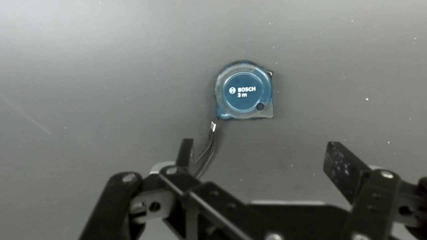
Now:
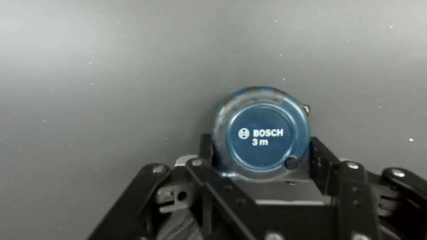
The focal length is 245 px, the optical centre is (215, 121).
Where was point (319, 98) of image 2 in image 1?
[301, 74]
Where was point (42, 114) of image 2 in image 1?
[125, 95]
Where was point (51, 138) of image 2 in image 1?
[132, 109]
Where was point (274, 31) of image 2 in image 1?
[269, 31]
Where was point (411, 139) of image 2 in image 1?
[367, 99]
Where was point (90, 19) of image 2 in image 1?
[149, 33]
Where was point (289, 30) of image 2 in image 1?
[279, 29]
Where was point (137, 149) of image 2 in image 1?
[184, 113]
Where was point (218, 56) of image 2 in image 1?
[232, 51]
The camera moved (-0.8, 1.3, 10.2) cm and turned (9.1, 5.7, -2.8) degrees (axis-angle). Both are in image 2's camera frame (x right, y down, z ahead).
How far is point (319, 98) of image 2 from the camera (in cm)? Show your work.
Same point in image 1: (301, 74)
Lens distortion: small
Without the rotation = (301, 74) rotated by (-9.1, -5.7, 2.8) degrees = (274, 118)
Shift in x = 274 - 319 = -45 px
Pixels from centre = 274 - 215 = 59 px
Depth = (focal length × move right - pixels from centre × move ahead) / shift = (245 × (-0.8) - 59 × 10.2) / (-45) = (-196 - 601.8) / (-45) = -797.8 / (-45) = 17.7 cm
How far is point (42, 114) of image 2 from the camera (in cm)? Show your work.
Same point in image 1: (125, 95)
Lens distortion: small
Without the rotation = (125, 95) rotated by (-9.1, -5.7, 2.8) degrees = (97, 129)
Shift in x = 97 - 42 = 55 px
Pixels from centre = 97 - 215 = -118 px
Depth = (focal length × move right - pixels from centre × move ahead) / shift = (245 × (-0.8) - (-118) × 10.2) / 55 = (-196 - (-1203.6)) / 55 = 1007.6 / 55 = 18.3 cm
